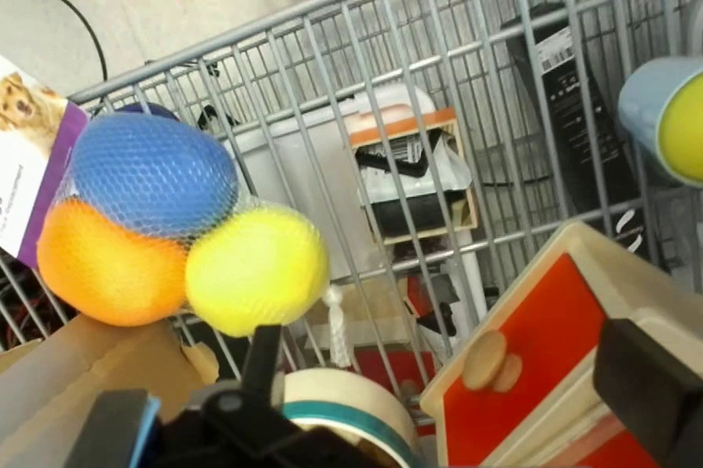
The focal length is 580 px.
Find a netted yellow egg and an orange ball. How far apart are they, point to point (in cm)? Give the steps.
Netted yellow egg: at (257, 264), depth: about 28.9 cm
Orange ball: at (114, 269), depth: about 29.8 cm
Gap across the image: about 7.5 cm
Depth gap = 29.8 - 28.9 = 0.9 cm
Total distance = sqrt(gap across the image^2 + depth gap^2) = sqrt(7.5^2 + 0.9^2) = 7.6 cm
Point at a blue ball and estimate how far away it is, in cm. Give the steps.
Pixel: (152, 170)
Opposite edges: (73, 149), (235, 203)
Size in pixels = sqrt((235 - 73)^2 + (203 - 149)^2) = 171 px
True size: about 8.3 cm
Depth = focal length * true size / size in pixels = 580 * 8.3 / 171 = 28.2 cm
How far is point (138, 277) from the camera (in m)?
0.300
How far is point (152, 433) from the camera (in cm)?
10.6
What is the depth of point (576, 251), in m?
0.298
